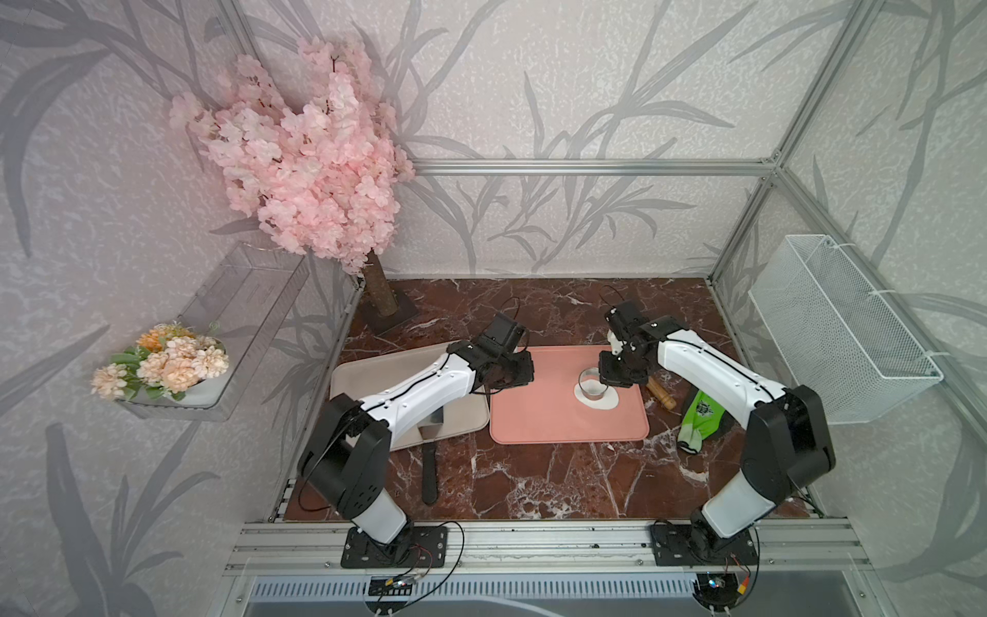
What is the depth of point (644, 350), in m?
0.642
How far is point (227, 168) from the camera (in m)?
0.609
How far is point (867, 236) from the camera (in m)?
0.737
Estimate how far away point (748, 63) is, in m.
0.809
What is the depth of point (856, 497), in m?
0.761
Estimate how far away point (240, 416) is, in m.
0.776
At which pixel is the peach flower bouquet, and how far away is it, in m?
(170, 360), 0.503 m
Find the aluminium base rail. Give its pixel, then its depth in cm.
(260, 547), 76.6 cm
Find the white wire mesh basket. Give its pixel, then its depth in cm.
(860, 364), 60.9 cm
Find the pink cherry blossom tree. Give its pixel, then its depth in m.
(324, 174), 0.700 m
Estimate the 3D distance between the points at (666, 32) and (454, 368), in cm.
78.3
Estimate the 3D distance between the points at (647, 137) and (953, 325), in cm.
66.9
